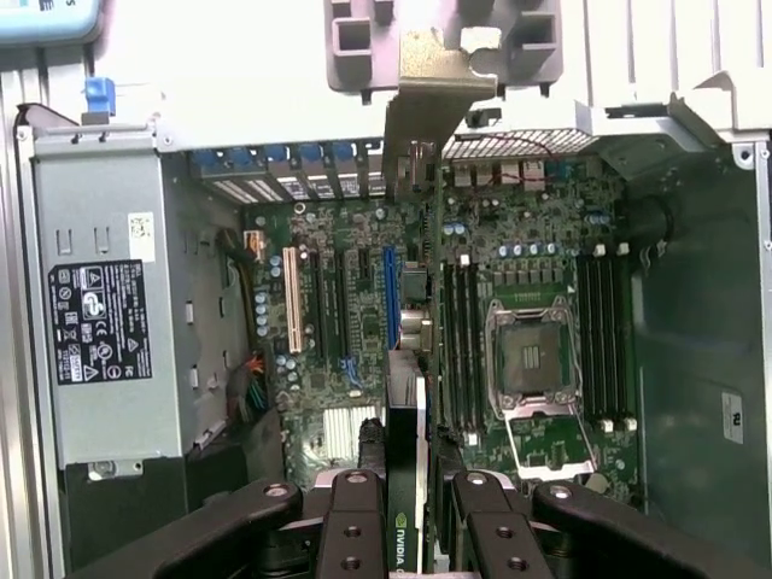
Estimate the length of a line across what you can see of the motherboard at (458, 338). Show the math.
Physical size ≈ 31.0 cm
Edges: (266, 350), (630, 328)
Apparent size = √((630 - 266)² + (350 - 328)²) = 365 px
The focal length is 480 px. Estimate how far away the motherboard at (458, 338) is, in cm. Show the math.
Depth = focal length · physical size / apparent size = 480 · 31.0 / 365 = 40.8 cm
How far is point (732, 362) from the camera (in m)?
0.290
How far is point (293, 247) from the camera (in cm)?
38.5
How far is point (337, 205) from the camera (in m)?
0.399
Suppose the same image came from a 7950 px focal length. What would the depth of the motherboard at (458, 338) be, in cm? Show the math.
Depth = focal length · physical size / apparent size = 7950 · 31.0 / 365 = 675.2 cm
